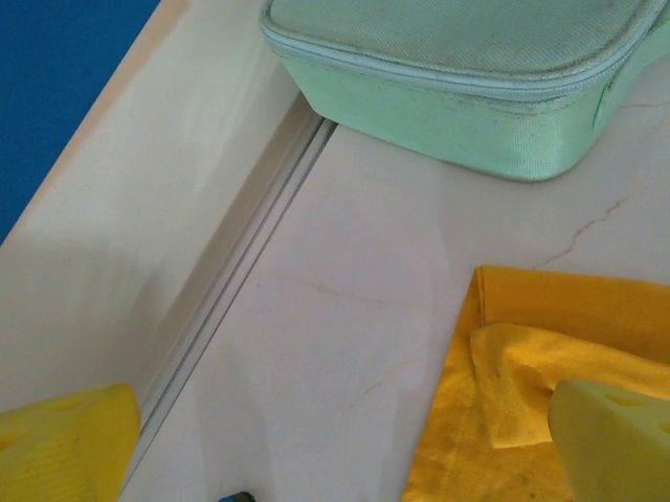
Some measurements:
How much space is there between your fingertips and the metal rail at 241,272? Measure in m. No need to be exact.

Roughly 0.24 m

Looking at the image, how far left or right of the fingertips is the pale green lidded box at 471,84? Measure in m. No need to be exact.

0.06 m to the right

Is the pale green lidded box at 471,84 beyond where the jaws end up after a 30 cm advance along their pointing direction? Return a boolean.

False

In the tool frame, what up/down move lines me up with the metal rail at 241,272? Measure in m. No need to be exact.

0.08 m down

